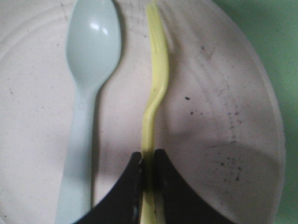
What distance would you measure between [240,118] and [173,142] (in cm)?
4.1

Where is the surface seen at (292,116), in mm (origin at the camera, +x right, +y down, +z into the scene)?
(85, 6, 136)

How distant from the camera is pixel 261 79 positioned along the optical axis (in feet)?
0.36

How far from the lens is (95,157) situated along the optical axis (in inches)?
5.55

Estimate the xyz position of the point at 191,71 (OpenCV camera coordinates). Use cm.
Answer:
(2.6, -2.1, 13.7)

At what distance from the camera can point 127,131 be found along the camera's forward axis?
0.462 ft

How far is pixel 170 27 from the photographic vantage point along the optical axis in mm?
131

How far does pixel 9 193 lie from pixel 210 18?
16.0 centimetres

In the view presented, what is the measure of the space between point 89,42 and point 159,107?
0.06 metres

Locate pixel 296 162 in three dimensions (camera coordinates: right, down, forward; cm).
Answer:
(8.8, 3.3, 13.7)

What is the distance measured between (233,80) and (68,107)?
0.322 feet

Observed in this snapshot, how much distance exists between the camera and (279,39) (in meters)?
0.13

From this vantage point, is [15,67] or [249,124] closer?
[249,124]

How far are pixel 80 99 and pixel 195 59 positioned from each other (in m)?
0.07

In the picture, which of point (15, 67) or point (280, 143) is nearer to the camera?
point (280, 143)

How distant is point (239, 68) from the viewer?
0.386ft

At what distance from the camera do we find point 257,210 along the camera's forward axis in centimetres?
11.9

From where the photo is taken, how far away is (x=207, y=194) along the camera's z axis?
0.14 m

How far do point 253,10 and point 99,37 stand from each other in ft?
0.29

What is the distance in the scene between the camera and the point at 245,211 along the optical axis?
0.12m
